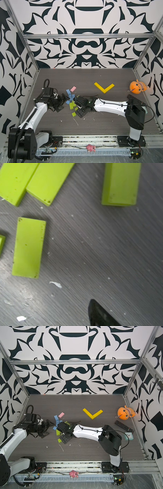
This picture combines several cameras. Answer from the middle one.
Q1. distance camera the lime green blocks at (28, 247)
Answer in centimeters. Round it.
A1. Approximately 12 cm.

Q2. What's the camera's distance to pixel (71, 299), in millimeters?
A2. Approximately 155 mm.

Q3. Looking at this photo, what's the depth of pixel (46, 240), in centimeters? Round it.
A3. Approximately 13 cm.

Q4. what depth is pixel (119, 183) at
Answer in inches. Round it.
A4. Approximately 5 in.

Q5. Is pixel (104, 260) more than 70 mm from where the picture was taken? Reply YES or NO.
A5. YES.

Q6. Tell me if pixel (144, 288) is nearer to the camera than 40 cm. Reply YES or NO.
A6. YES.

